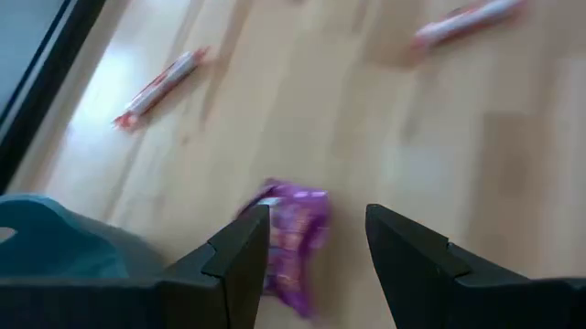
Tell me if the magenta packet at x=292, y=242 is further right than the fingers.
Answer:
No
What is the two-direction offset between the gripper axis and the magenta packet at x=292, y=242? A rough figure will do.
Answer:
0.01 m to the left, then 0.04 m down
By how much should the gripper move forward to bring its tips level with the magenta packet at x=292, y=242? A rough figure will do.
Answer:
0.04 m
